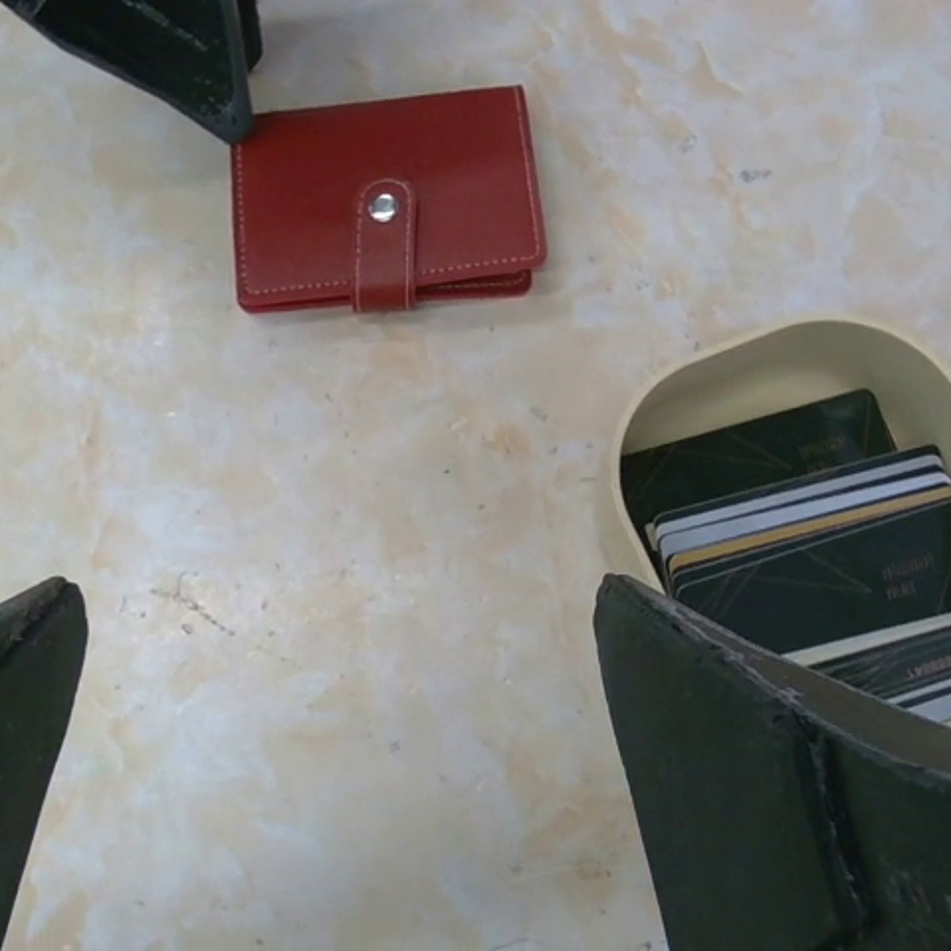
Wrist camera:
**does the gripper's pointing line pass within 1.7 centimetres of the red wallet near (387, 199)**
no

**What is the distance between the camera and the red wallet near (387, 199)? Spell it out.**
twenty-nine centimetres

